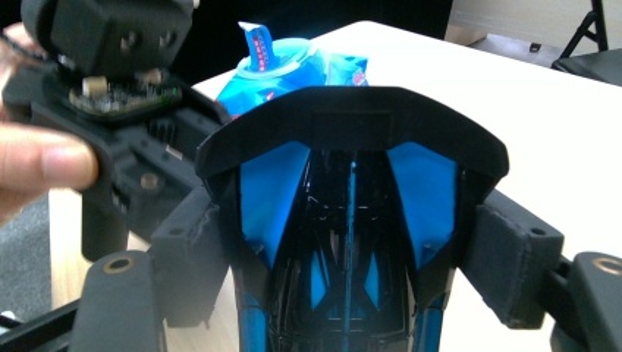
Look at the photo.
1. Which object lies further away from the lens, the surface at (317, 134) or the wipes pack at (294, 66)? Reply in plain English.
The wipes pack at (294, 66).
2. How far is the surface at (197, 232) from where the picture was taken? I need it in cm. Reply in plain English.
The surface at (197, 232) sits about 6.5 cm away.
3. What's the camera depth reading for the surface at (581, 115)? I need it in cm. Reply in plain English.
Maybe 34.0 cm.
